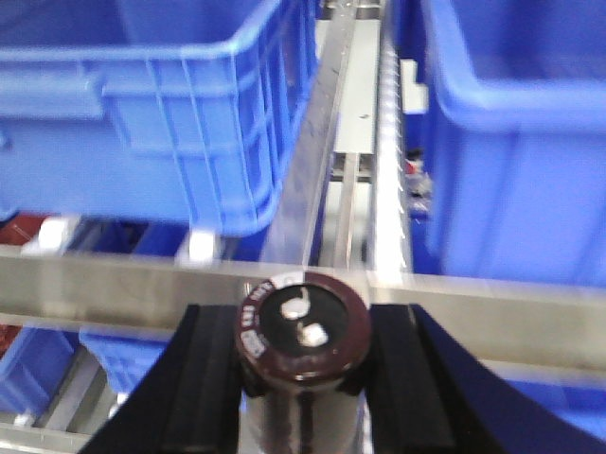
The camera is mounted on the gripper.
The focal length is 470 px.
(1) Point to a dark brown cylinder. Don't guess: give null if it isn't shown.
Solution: <301, 326>
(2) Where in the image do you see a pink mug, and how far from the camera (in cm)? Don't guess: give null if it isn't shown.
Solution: null
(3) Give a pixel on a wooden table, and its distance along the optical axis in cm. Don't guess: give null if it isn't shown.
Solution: null
